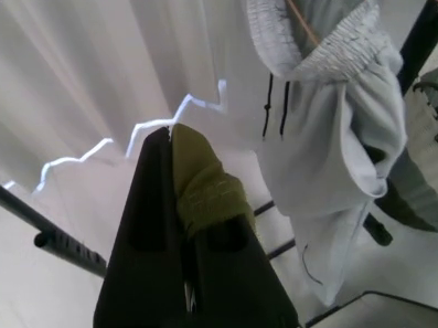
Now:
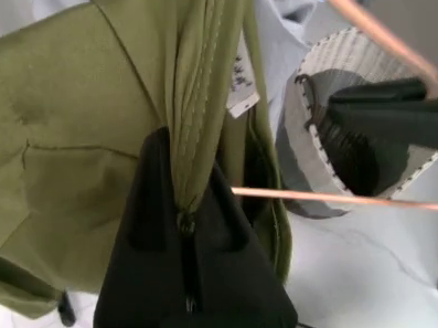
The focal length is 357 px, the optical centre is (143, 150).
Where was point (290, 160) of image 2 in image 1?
[412, 174]
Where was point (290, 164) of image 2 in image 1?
[412, 178]
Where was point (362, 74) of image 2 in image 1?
out of view
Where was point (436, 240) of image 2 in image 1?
out of view
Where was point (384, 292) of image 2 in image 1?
out of view
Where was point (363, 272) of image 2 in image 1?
out of view
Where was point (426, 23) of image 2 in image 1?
out of view
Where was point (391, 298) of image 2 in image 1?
out of view
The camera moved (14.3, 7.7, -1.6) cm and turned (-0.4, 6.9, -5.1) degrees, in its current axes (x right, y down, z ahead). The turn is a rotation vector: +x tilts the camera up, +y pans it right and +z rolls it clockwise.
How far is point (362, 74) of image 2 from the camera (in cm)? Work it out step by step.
Match in image 1: out of view, so can't triangulate
Depth ≈ 108.6 cm
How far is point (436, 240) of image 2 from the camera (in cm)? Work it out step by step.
Match in image 1: out of view, so can't triangulate
Depth ≈ 112.2 cm
